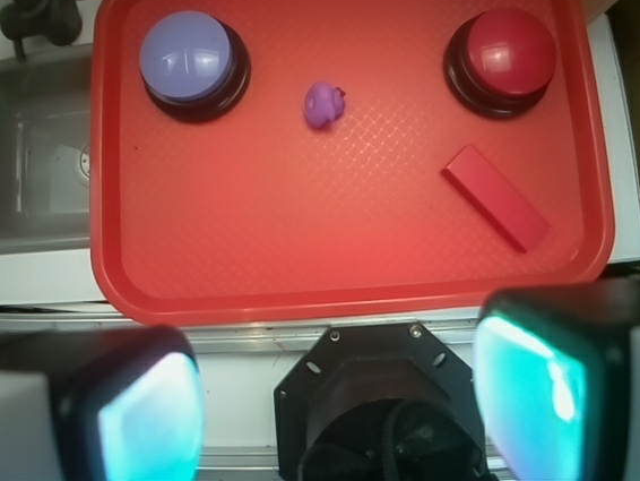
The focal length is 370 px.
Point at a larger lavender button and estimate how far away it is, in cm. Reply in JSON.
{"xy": [192, 61], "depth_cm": 25.8}
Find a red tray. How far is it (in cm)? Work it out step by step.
Position in the image: (339, 266)
Edge pixels: (91, 146), (599, 113)
Size in pixels = sqrt((599 - 91)^2 + (146 - 113)^2) = 509 px
Physical size ≈ 40.1 cm
Depth = focal length * physical size / size in pixels = 370 * 40.1 / 509 = 29.1 cm
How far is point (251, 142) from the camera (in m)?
0.29
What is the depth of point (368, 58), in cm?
29.5
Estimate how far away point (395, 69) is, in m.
0.30
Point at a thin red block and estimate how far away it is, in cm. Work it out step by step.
Position in the image: (496, 197)
Edge pixels: (455, 157), (538, 242)
Size in pixels = sqrt((538 - 455)^2 + (242 - 157)^2) = 119 px
Physical size ≈ 9.2 cm
Depth = focal length * physical size / size in pixels = 370 * 9.2 / 119 = 28.6 cm
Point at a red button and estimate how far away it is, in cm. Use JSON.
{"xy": [500, 59], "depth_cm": 27.4}
